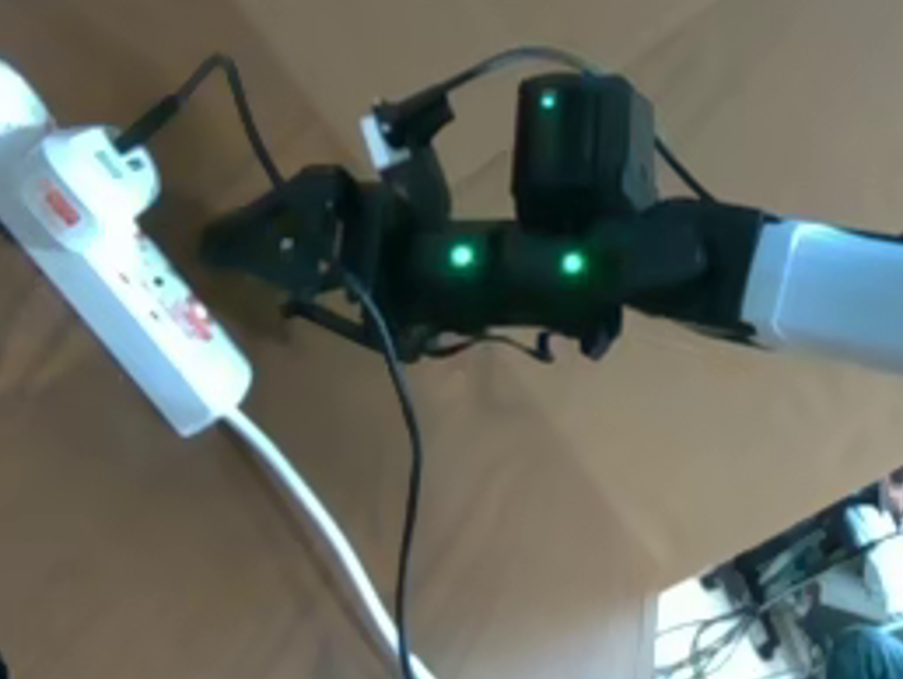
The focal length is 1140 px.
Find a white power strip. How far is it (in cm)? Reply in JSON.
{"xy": [71, 190], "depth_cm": 51.1}
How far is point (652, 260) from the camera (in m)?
0.535
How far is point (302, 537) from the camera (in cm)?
60.6
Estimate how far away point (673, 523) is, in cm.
102.9
